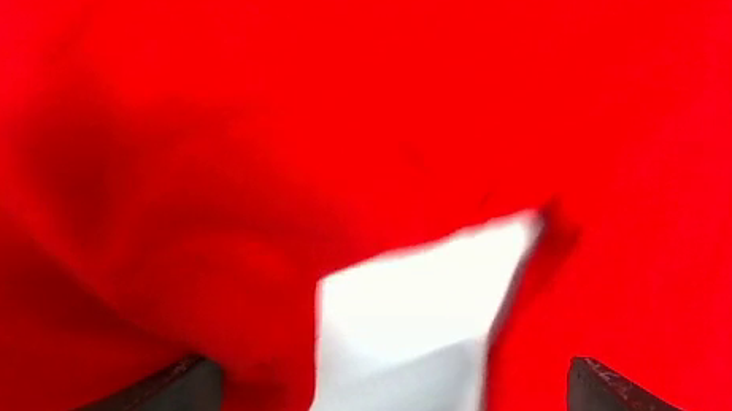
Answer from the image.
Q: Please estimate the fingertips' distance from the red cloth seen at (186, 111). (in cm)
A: 7.3 centimeters.
